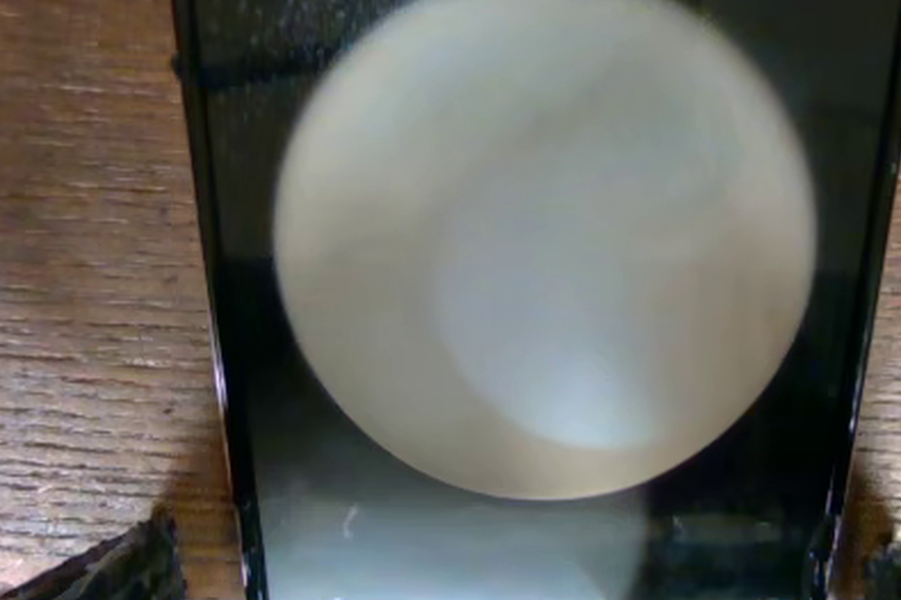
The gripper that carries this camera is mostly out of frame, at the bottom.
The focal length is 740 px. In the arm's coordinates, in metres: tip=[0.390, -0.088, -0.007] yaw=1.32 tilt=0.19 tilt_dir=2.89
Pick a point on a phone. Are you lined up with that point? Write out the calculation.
Phone: pixel (639, 589)
Going straight down, the gripper lands at: (530, 576)
Gap right in the image ~ 0.015 m
Gap up in the image ~ -0.002 m
Image right, in the arm's axes = (cos(yaw), sin(yaw)) = (cos(1.32), sin(1.32)) = (0.248, 0.969)
Image up, in the arm's axes = (-sin(yaw), cos(yaw)) = (-0.969, 0.248)
Move = gap right * image right + gap up * image up = 0.015 * (0.248, 0.969) + (-0.002) * (-0.969, 0.248) = (0.006, 0.014) m
Target = tip + move = (0.390, -0.088) + (0.006, 0.014) = (0.396, -0.074) m
Distance to move = sqrt(0.006**2 + 0.014**2) = 0.015 m
Lined up (within 0.02 m)? 0.015 < 0.02, so yes
